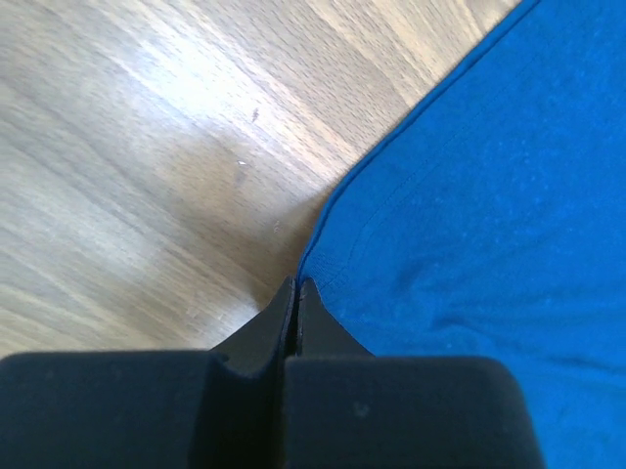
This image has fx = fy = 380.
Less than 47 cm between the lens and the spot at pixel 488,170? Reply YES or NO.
YES
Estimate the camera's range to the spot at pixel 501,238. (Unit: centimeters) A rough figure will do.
20 cm
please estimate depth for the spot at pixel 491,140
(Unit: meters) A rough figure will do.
0.19 m
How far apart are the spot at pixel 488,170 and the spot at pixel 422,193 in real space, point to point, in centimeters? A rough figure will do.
4 cm
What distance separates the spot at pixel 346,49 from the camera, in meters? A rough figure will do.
0.16 m
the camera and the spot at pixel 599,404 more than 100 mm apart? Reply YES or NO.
YES
